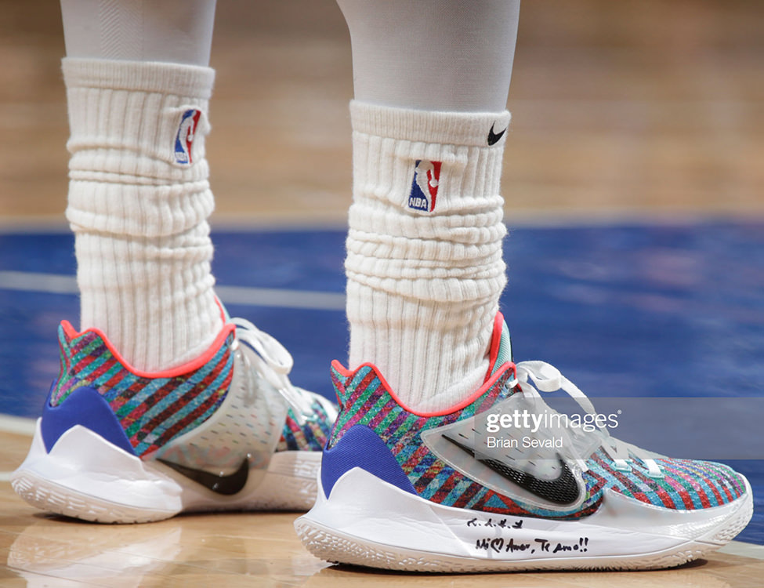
Q1. Please estimate the real-world length of the multicolored sneaker seen at (505,488), taking its longest visible dimension. Answer in cm. No need to be exact.
A1. Around 29 centimeters.

Q2. I'd like the distance from the camera to the woven colorful upper seen at (479,497). Answer in cm. No need to be exact.
A2. Around 103 centimeters.

Q3. What's the end-to-end length of the sock cuff seen at (430,125), in cm? No need to be exact.
A3. Around 10 centimeters.

Q4. Could a parallel gripper set to 6 centimeters close around the white crew sock seen at (143,206)?
A4. No.

Q5. In the real world, how long is the woven colorful upper seen at (479,497), in cm? No need to be exact.
A5. Around 28 centimeters.

Q6. How much is the width of the woven colorful upper seen at (479,497), in cm? No need to be exact.
A6. Around 10 centimeters.

Q7. Could you estimate how far the sneaker sole seen at (495,537) is from the camera, in cm? No need to be exact.
A7. Around 103 centimeters.

Q8. How long is the sneaker sole seen at (495,537), in cm? No need to be exact.
A8. Around 30 centimeters.

